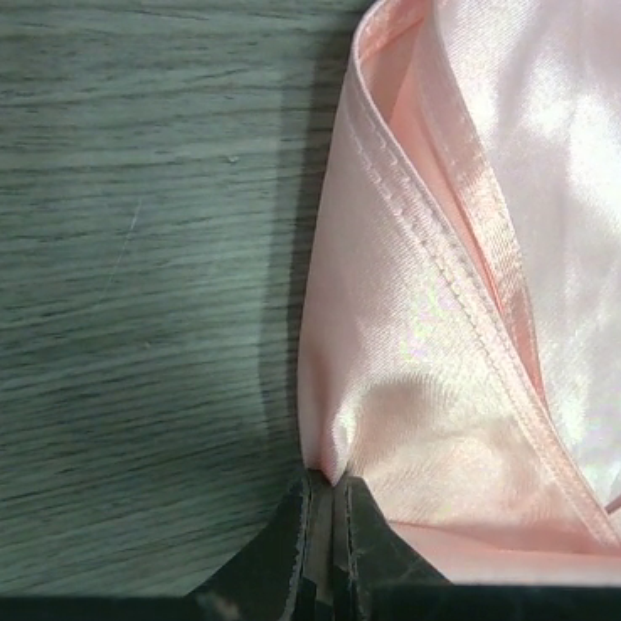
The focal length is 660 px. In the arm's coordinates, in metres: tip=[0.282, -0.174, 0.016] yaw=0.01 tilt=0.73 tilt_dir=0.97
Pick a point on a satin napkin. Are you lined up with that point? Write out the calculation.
Satin napkin: pixel (591, 344)
Spot straight below the gripper: (318, 478)
Gap right in the image ≈ 0.084 m
Gap up in the image ≈ 0.024 m
Image right, in the arm's axes = (cos(yaw), sin(yaw)) = (cos(0.01), sin(0.01)) = (1.000, 0.010)
Image up, in the arm's axes = (-sin(yaw), cos(yaw)) = (-0.010, 1.000)
Move = gap right · image right + gap up · image up = 0.084 · (1.000, 0.010) + 0.024 · (-0.010, 1.000) = (0.084, 0.025) m
New position = tip + move = (0.282, -0.174) + (0.084, 0.025) = (0.366, -0.149) m
Length of the move = √(0.084² + 0.025²) = 0.088 m
Lined up (within 0.02 m)? 0.088 ≥ 0.02, so no
